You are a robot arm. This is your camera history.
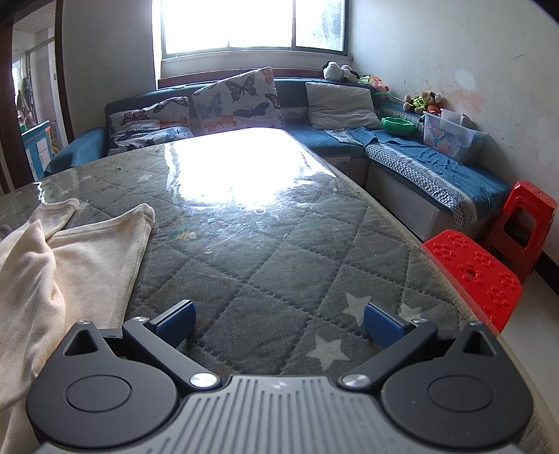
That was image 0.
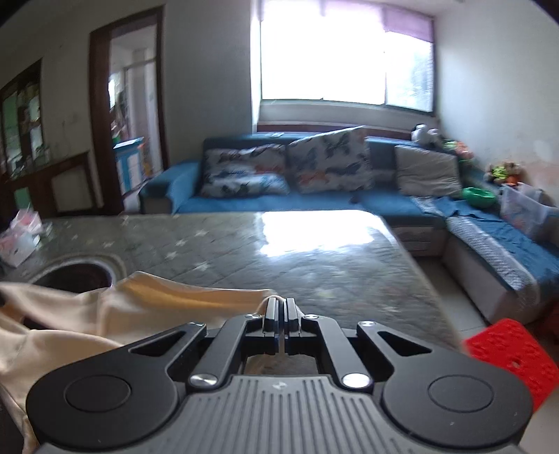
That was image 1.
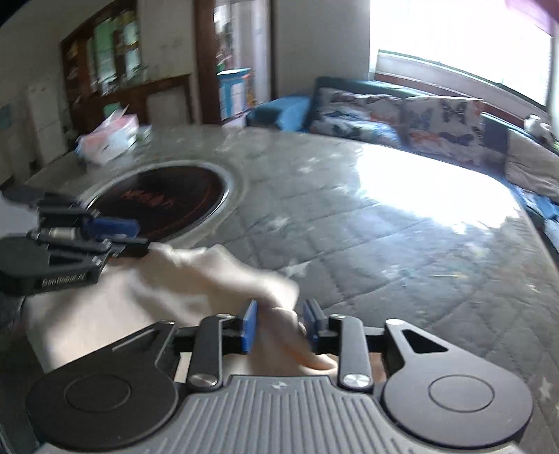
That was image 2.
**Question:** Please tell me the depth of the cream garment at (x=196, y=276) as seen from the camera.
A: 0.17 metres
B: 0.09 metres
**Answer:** A

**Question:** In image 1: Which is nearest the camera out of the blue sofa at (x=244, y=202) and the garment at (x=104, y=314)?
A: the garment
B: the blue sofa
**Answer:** A

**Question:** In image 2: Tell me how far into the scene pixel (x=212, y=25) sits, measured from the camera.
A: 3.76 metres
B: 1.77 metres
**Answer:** B

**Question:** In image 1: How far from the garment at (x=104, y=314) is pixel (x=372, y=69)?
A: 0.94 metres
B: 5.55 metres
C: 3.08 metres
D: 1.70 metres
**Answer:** C

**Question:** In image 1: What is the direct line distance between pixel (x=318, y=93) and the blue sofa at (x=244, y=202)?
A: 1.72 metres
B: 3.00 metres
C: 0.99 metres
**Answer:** A

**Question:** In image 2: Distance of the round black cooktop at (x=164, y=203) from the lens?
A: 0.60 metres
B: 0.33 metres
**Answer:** B

